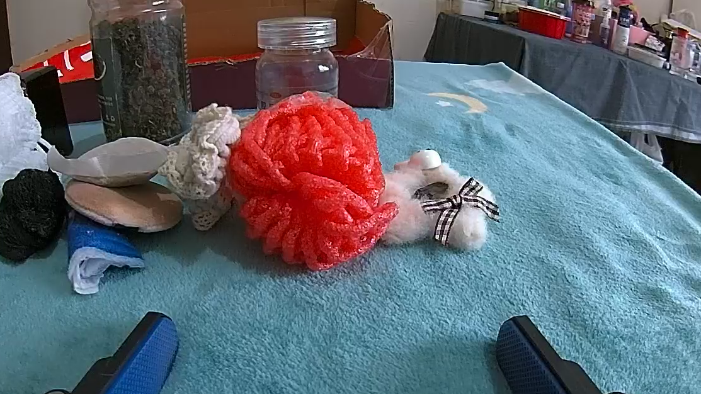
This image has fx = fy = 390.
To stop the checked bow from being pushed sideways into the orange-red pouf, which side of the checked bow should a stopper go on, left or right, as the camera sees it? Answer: left
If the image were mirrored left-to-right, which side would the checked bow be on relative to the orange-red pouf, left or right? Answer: left
